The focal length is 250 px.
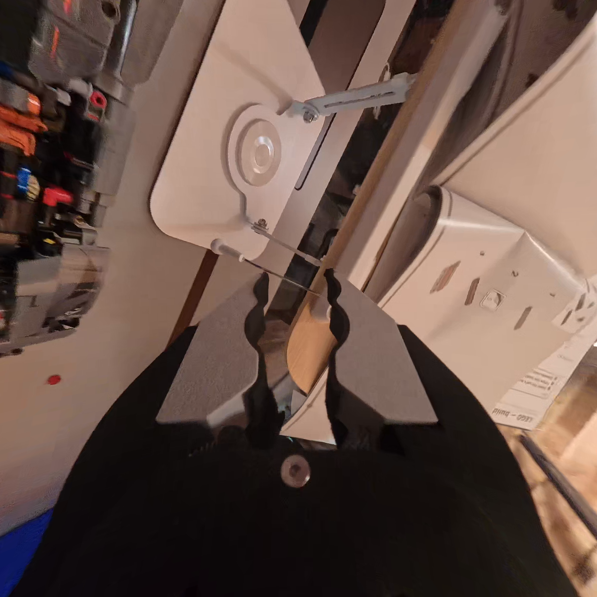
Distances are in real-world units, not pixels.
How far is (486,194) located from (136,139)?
0.808 feet

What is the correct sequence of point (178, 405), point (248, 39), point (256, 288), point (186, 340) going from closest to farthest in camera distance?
point (178, 405) → point (186, 340) → point (256, 288) → point (248, 39)

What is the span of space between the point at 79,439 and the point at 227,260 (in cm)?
24.8

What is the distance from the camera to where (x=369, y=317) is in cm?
9.7

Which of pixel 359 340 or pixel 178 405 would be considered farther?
pixel 359 340

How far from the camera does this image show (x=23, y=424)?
214 millimetres

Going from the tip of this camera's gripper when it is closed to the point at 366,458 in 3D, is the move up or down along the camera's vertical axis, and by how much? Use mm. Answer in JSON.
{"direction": "down", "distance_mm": 48}

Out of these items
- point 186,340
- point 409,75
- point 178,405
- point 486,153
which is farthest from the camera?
point 409,75

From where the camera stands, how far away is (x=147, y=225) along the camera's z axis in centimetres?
21.8

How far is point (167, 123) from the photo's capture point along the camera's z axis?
0.193 metres

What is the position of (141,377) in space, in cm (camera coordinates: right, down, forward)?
(-4.6, 2.3, 7.3)

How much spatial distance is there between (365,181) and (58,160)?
179 millimetres

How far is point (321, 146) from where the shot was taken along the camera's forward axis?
0.354 m

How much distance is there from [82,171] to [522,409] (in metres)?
0.435

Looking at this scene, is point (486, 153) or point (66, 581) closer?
point (66, 581)

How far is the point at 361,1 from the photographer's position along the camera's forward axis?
0.288m

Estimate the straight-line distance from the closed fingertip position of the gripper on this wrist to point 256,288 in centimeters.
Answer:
4.4

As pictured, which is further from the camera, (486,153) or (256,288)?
(486,153)

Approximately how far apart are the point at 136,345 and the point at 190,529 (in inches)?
10.73

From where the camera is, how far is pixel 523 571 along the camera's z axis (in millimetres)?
39

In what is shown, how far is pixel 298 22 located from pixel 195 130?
6.06 inches

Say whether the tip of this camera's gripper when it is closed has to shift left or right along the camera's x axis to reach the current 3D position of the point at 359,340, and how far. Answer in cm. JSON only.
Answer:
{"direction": "right", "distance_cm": 2.1}

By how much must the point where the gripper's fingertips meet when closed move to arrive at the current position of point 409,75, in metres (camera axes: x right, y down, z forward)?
(0.078, -0.144, 0.025)

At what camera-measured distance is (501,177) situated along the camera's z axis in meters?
0.156

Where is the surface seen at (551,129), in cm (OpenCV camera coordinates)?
(14.4, -9.6, 14.2)

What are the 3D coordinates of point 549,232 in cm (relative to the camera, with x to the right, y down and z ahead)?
(18.3, -4.8, 18.3)

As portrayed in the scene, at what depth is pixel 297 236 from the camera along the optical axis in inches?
16.28
